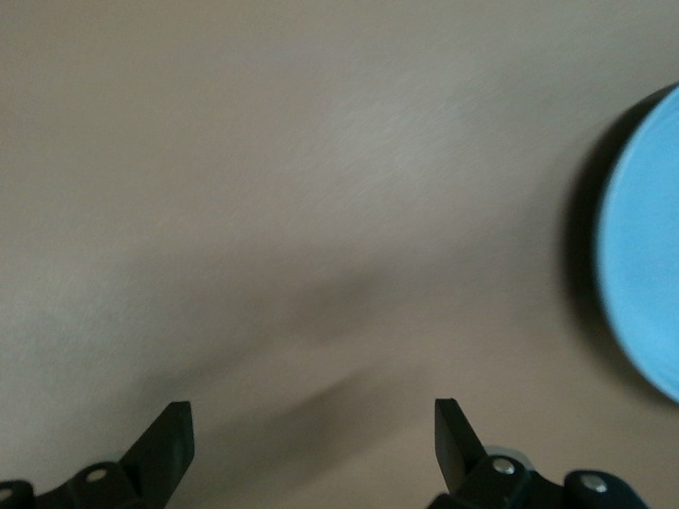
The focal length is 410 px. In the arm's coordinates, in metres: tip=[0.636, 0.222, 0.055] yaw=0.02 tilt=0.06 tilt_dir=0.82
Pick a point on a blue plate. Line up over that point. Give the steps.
Blue plate: at (638, 227)
Where the gripper would land: (316, 357)
Offset right in the picture ≈ 0.179 m
Offset up in the picture ≈ 0.068 m
Picture right, in the arm's axes = (cos(yaw), sin(yaw)) = (cos(0.02), sin(0.02)) = (1.000, 0.020)
Picture up, in the arm's axes = (-sin(yaw), cos(yaw)) = (-0.020, 1.000)
Move = offset right * picture right + offset up * picture up = 0.179 * (1.000, 0.020) + 0.068 * (-0.020, 1.000) = (0.178, 0.072) m
New position = tip + move = (0.636, 0.222) + (0.178, 0.072) = (0.814, 0.294) m
Length of the move = sqrt(0.178^2 + 0.072^2) = 0.192 m
Lined up to begin with (within 0.02 m)? 0.192 >= 0.02, so no
